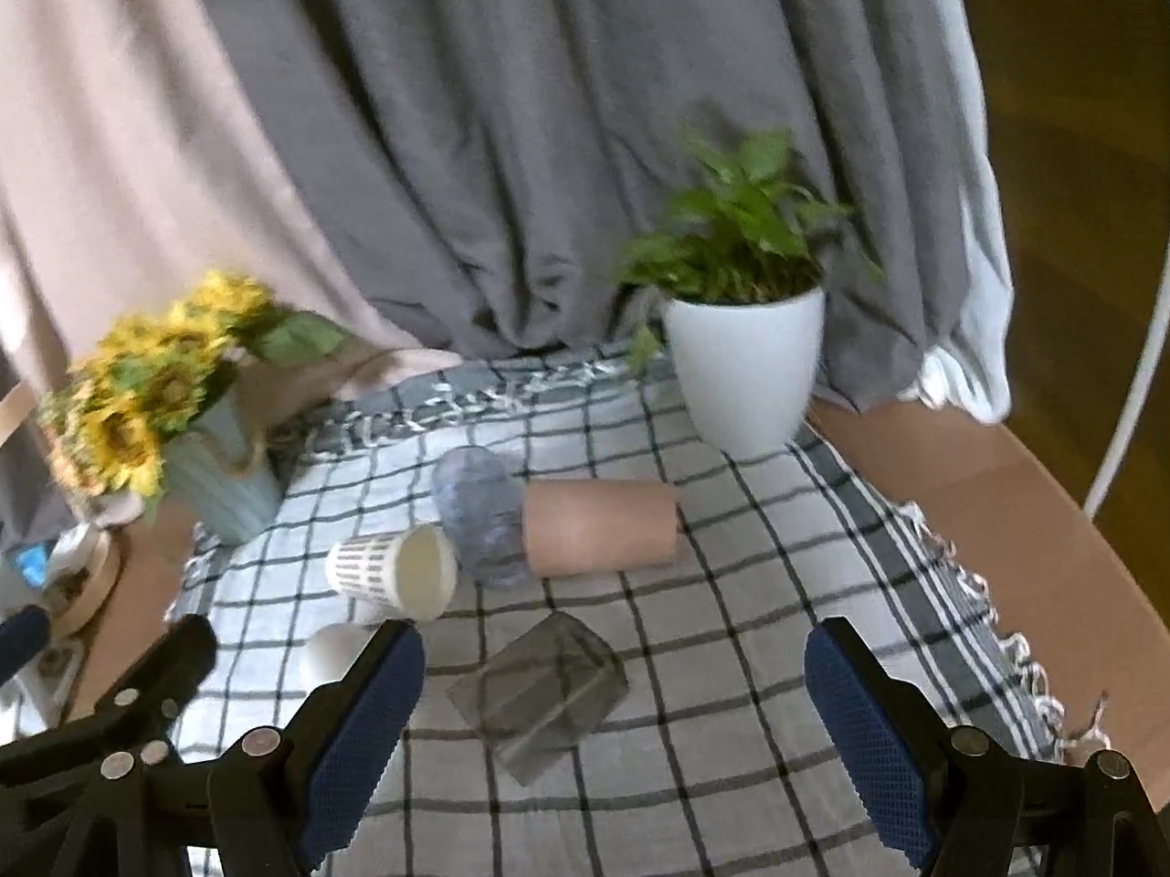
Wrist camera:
The distance between the lens and the checked cloth is 25 centimeters.
The true width of the white plant pot is 12 centimeters.
The camera sees the white plant pot at a depth of 43 centimeters.
